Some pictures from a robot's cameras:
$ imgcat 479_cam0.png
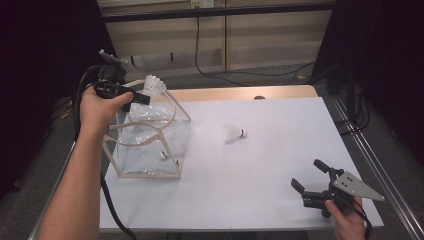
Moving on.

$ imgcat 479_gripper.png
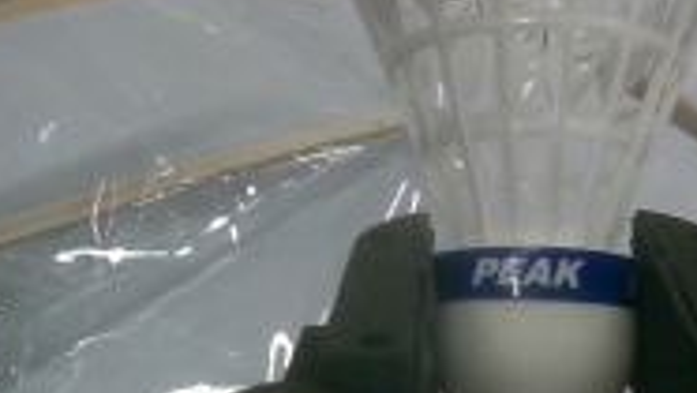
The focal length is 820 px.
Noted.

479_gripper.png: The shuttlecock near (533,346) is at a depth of 3.3 inches.
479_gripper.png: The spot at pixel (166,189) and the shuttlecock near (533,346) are 11.6 inches apart.
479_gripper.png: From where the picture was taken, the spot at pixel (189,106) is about 14.9 inches away.
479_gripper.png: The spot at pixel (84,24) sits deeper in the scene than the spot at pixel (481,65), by 12.3 inches.
